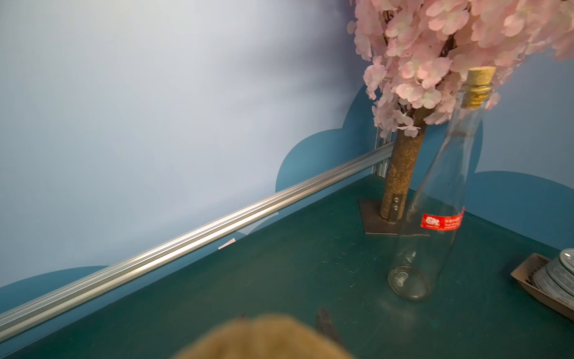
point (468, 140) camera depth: 26 cm.
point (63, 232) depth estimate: 35 cm.
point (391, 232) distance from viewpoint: 51 cm.
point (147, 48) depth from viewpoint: 34 cm.
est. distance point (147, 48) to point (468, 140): 47 cm.
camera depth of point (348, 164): 65 cm.
